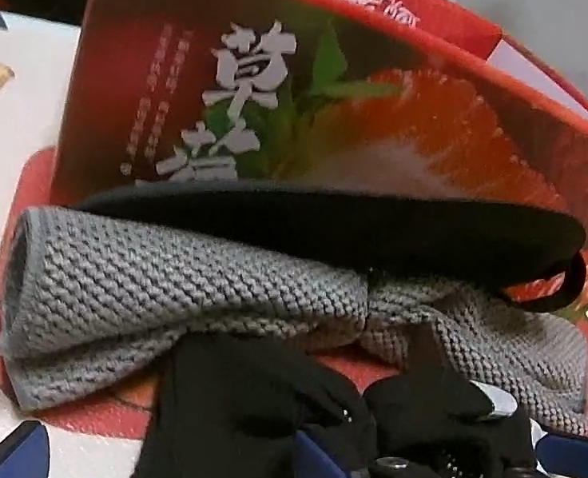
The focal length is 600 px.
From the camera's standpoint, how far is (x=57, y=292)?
5.87 inches

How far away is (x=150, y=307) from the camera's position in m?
0.165

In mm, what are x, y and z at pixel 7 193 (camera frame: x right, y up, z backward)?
(-125, 22, -240)

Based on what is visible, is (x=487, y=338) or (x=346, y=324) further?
(x=487, y=338)

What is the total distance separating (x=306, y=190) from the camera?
0.190 metres

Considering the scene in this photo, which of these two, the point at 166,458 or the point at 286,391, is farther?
the point at 286,391

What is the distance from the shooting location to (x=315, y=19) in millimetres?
198

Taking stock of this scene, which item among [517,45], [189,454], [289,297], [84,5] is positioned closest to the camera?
[189,454]

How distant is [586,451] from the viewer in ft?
0.727

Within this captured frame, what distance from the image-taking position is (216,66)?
0.203 m

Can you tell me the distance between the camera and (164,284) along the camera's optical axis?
167 mm

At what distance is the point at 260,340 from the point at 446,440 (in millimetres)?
70

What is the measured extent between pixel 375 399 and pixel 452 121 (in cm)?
11.4

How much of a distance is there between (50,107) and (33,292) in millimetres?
201

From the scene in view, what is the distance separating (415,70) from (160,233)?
4.45 inches

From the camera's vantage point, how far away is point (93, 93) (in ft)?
0.655

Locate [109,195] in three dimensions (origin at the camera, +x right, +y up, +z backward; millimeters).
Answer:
(-55, 14, -175)

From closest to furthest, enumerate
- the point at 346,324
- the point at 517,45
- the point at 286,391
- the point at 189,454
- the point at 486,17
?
the point at 189,454 < the point at 286,391 < the point at 346,324 < the point at 517,45 < the point at 486,17

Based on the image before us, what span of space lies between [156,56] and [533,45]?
0.861 metres

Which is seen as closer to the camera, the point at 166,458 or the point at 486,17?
the point at 166,458

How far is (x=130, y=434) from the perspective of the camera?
0.577 ft

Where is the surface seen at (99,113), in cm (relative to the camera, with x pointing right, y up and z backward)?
(-6.9, 4.6, -20.6)

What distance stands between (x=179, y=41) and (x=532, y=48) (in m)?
0.857
